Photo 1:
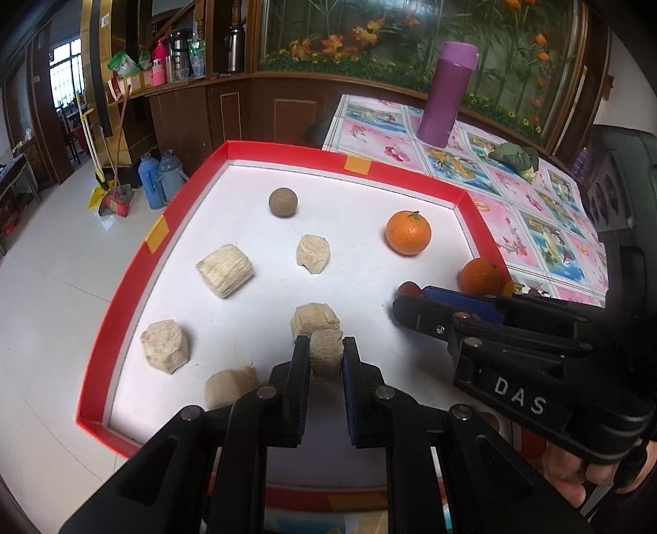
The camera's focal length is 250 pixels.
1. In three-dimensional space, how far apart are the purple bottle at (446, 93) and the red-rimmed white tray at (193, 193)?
429 mm
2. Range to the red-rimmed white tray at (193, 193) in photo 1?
178 mm
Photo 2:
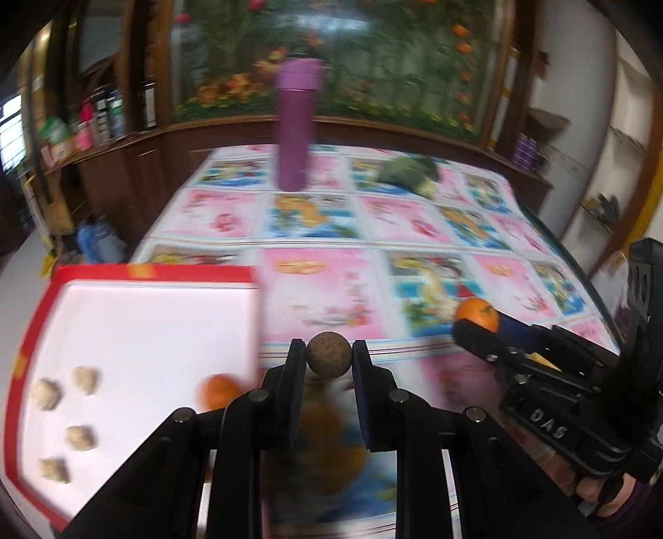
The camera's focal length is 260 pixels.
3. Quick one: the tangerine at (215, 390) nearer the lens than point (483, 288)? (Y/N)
Y
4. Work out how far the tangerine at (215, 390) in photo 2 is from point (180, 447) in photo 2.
100 mm
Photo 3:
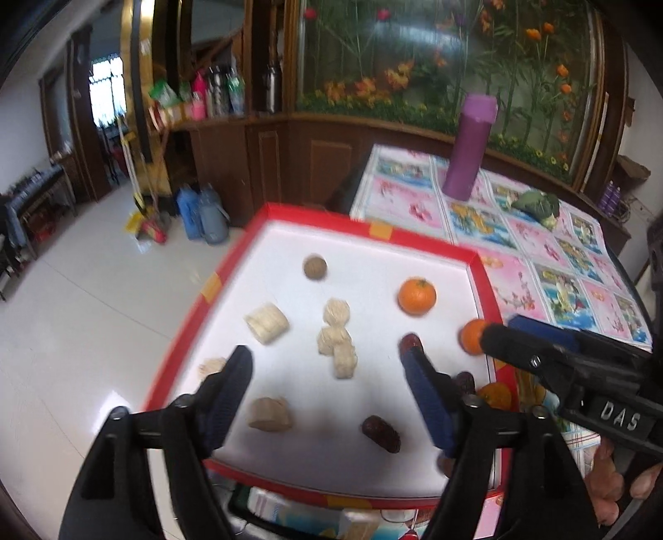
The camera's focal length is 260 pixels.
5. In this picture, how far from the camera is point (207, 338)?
189 mm
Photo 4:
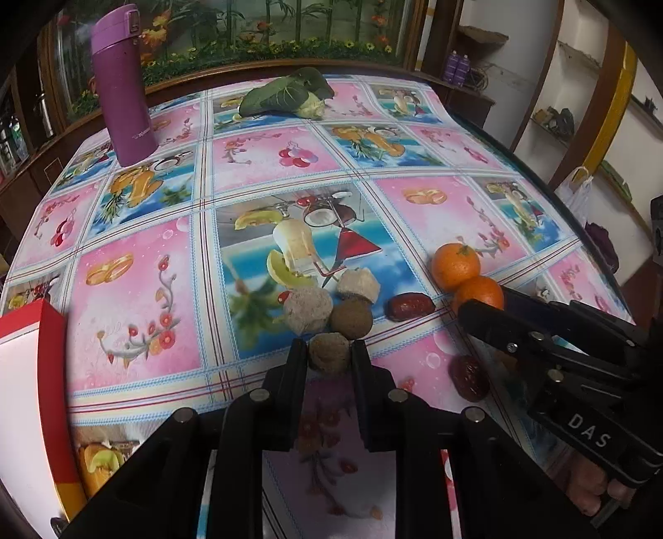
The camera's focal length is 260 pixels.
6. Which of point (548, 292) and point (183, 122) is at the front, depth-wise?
Point (548, 292)
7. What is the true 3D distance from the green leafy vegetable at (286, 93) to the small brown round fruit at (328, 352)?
348 mm
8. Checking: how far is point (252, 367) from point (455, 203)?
235 mm
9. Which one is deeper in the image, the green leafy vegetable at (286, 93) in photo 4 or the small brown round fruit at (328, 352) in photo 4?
The green leafy vegetable
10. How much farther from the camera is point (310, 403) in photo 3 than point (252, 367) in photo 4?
37 mm
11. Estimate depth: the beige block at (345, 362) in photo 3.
168 mm
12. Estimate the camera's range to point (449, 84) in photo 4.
969 mm
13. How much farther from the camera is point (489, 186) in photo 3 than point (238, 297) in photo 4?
359 mm
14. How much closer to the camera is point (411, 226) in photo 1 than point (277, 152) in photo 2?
197 mm
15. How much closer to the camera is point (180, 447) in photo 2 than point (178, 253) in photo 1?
109 mm
